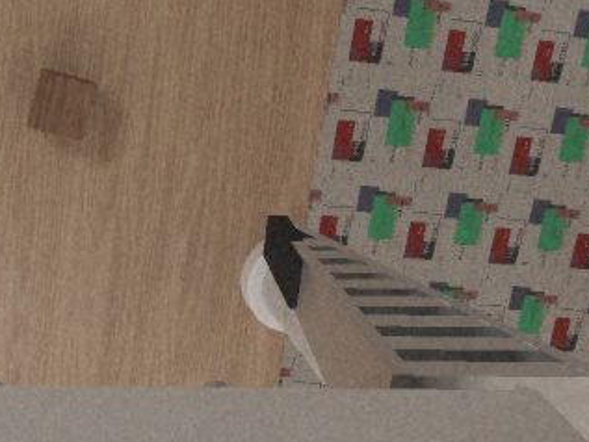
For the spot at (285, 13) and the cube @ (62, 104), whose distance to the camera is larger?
The spot at (285, 13)
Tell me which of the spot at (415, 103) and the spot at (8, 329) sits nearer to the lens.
The spot at (8, 329)
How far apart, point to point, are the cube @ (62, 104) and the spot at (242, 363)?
Roughly 0.302 m
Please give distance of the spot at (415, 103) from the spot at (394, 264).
Roughly 0.432 m
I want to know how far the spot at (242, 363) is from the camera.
Roughly 0.562 m
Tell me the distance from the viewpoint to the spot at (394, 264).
Roughly 1.698 m
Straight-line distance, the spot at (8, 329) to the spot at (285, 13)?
Roughly 0.361 m
